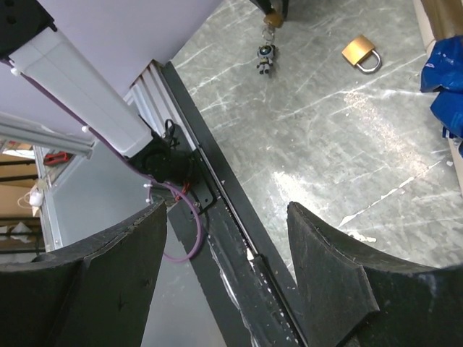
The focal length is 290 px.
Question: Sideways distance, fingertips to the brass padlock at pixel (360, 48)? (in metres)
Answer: Right 0.183 metres.

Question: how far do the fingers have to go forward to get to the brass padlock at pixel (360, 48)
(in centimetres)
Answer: Roughly 32.0 centimetres.

